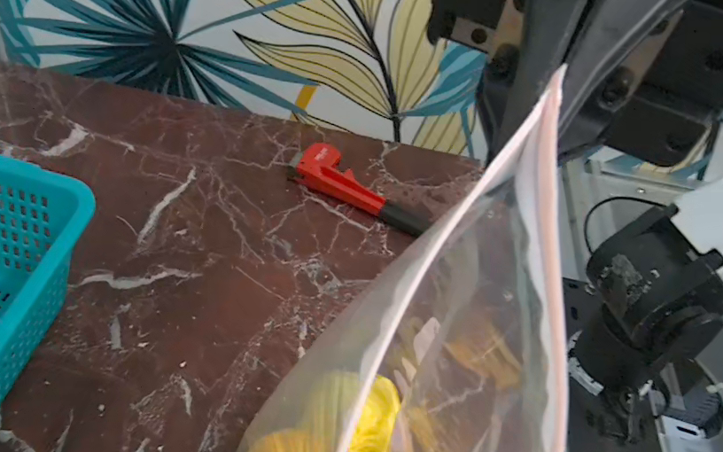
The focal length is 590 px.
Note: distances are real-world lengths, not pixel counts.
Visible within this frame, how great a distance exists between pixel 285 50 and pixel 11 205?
395 millimetres

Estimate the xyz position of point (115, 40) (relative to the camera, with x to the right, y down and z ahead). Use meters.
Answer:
(-0.327, -0.227, 0.763)

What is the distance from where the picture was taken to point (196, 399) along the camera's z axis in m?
0.46

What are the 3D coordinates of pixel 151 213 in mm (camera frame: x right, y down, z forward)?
(-224, -12, 602)

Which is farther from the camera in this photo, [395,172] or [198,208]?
[395,172]

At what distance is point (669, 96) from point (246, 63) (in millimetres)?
618

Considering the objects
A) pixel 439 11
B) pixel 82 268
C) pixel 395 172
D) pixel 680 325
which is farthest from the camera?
pixel 395 172

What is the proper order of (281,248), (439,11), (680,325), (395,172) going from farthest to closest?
1. (395,172)
2. (281,248)
3. (680,325)
4. (439,11)

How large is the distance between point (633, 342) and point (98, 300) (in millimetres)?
445

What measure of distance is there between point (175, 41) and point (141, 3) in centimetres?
5.8

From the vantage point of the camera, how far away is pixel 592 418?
1.728 ft

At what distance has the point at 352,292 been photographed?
22.98 inches

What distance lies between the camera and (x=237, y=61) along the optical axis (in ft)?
2.52

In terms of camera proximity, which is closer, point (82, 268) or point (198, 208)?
point (82, 268)

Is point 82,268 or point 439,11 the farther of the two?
point 82,268

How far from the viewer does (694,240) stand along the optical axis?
0.47 meters

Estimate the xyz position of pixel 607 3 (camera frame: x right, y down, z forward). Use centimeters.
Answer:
(6.2, -5.3, 17.7)

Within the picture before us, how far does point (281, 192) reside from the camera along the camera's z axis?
0.67m

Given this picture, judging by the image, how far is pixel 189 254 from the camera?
574 millimetres

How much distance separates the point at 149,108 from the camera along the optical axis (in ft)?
2.40

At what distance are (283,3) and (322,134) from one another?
14.8cm

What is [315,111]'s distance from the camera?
801 millimetres
